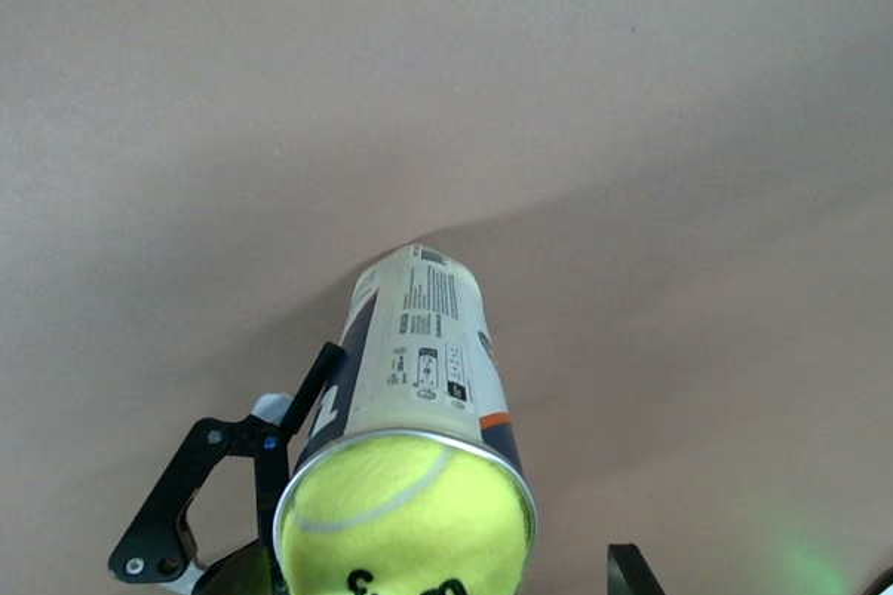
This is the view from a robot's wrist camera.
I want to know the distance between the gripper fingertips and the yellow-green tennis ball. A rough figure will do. The gap from the gripper tips to the yellow-green tennis ball is around 2 cm.
